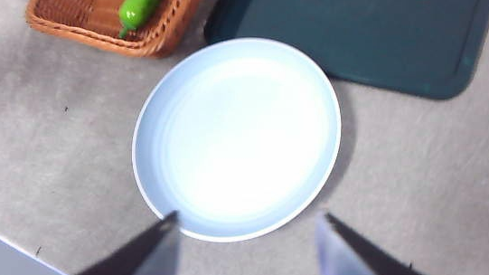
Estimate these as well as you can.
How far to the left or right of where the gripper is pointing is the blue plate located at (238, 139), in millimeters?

It's 11 millimeters left.

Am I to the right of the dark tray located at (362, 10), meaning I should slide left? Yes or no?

No.

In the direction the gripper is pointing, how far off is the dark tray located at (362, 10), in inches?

That'd be 12.6 inches.

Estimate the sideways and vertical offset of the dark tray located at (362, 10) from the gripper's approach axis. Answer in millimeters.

It's 111 millimeters right and 48 millimeters up in the gripper's frame.

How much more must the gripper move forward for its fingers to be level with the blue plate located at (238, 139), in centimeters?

Close to 26.4 centimeters.

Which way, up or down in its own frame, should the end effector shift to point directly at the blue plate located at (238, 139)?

It's down in the gripper's frame.

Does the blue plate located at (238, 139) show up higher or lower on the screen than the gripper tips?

The blue plate located at (238, 139) is higher in the camera image.

